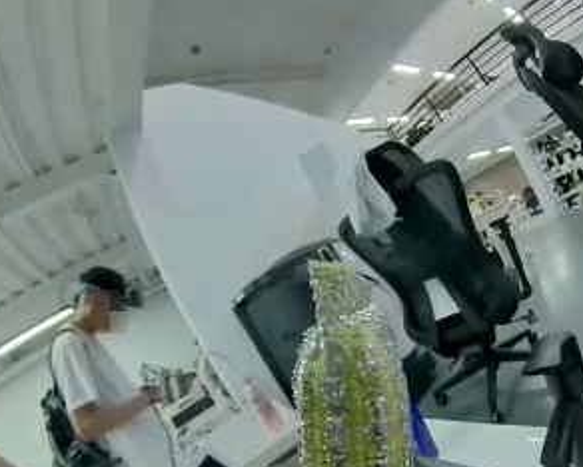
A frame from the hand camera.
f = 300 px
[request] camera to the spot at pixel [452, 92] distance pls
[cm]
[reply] From the lens, the spot at pixel [452, 92] is about 546.9 centimeters away.
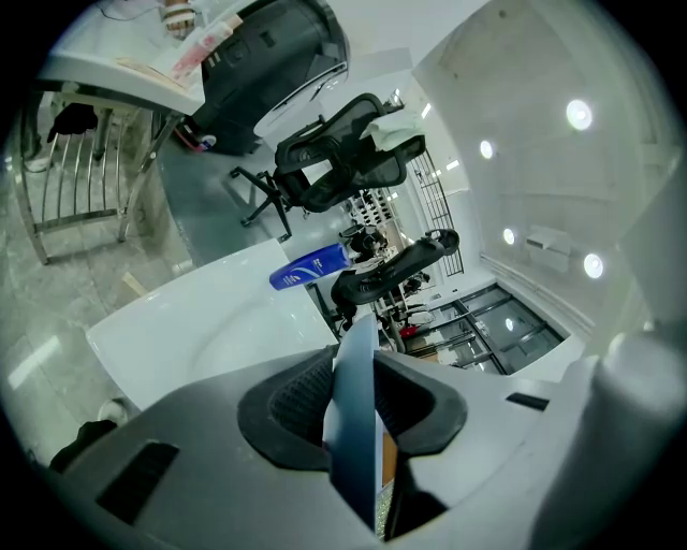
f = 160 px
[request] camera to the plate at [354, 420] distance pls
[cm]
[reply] From the lens, the plate at [354, 420] is about 7.6 centimeters away.
